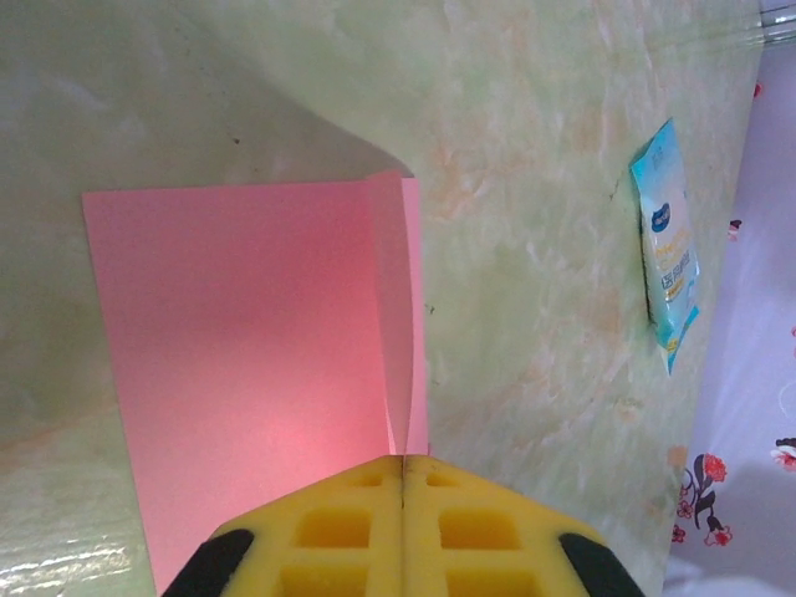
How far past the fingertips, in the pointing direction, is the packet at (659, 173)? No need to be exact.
27 centimeters
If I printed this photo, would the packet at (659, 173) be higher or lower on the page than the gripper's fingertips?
higher
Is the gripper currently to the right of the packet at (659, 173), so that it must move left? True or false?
false
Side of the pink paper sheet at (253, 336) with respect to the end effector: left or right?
left
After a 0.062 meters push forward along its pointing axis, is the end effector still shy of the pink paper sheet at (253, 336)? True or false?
false
